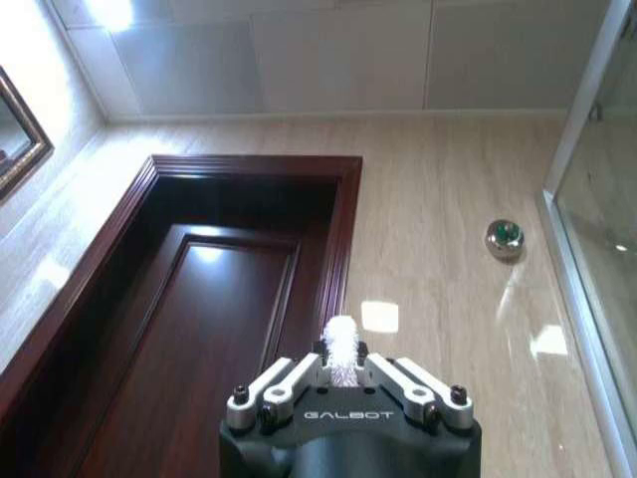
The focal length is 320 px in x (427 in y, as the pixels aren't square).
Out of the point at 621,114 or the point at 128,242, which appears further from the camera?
the point at 128,242

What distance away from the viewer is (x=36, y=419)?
805 mm

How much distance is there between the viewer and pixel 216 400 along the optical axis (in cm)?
82.9

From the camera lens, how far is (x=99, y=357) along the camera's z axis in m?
0.94

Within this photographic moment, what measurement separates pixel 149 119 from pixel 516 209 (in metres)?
1.47

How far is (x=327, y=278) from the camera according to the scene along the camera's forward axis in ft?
2.79

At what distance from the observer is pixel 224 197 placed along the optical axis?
118.3 cm

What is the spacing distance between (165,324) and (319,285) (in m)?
0.50

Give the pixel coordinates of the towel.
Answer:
[340,347]

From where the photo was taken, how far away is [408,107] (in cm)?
119.2

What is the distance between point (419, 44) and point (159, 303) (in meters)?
1.06

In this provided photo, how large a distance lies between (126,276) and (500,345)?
110.1 cm

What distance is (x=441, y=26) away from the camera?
1028mm

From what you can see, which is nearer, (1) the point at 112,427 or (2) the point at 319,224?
(1) the point at 112,427

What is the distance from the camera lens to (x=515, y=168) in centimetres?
100.1

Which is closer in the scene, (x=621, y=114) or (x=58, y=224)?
(x=621, y=114)

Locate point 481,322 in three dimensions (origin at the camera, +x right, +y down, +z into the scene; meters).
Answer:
(0.369, 0.136, 0.745)

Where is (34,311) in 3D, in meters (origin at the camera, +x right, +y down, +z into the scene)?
(-0.830, 0.146, 0.920)
